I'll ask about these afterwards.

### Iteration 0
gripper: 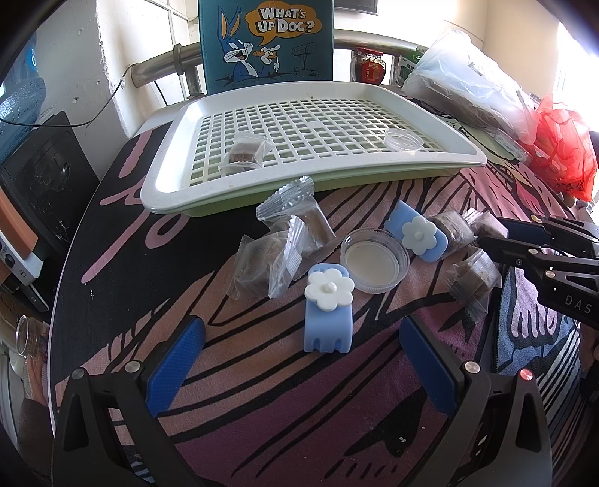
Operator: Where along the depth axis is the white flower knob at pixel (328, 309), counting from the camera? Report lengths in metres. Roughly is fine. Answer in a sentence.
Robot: The white flower knob at pixel (328, 309) sits about 0.09 metres away.
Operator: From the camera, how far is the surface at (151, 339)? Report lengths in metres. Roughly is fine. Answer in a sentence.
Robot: The camera is 0.10 metres from the surface at (151, 339).

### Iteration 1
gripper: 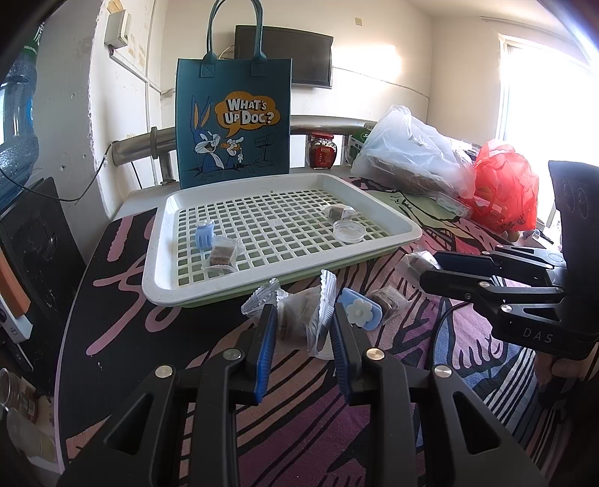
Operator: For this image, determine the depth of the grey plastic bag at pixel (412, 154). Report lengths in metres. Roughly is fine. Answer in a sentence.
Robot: The grey plastic bag at pixel (412, 154) sits about 0.48 metres away.
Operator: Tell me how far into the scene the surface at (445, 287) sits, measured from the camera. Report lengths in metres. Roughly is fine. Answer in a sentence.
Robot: The depth is 0.13 metres.
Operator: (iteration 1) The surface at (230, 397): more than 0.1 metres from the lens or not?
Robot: nope
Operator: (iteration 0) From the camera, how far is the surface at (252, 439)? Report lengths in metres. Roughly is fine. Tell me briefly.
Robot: Roughly 0.08 metres.

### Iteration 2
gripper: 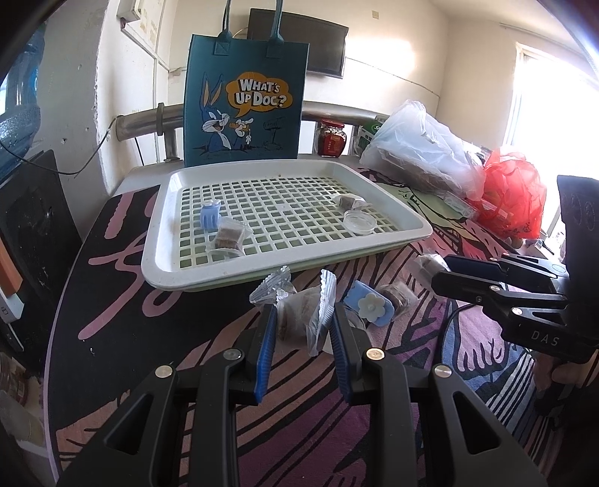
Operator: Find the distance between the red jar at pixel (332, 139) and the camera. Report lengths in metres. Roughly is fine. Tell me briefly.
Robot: About 0.56 metres.

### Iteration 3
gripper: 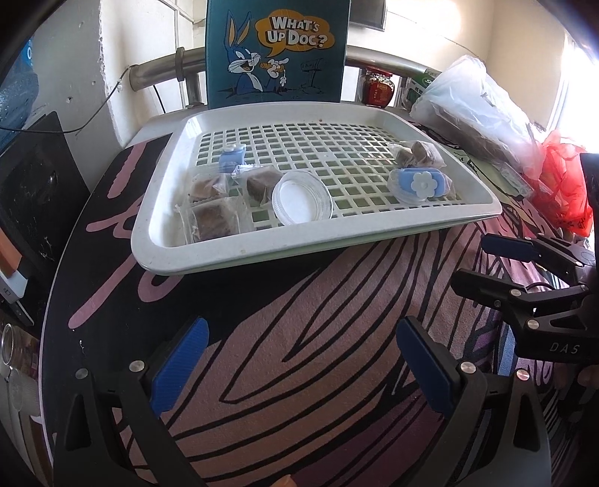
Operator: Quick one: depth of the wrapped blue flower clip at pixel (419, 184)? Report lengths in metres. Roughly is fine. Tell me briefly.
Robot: 0.16 metres or so.
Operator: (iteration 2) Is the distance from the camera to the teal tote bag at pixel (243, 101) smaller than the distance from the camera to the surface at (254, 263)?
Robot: nope
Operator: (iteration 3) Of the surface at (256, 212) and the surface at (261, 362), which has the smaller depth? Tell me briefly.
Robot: Looks like the surface at (261, 362).
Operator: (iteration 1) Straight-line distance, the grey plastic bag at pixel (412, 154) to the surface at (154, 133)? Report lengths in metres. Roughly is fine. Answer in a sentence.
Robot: It's about 0.62 metres.
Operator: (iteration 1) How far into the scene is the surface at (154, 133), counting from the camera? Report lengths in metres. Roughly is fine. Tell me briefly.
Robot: 0.41 metres, roughly.
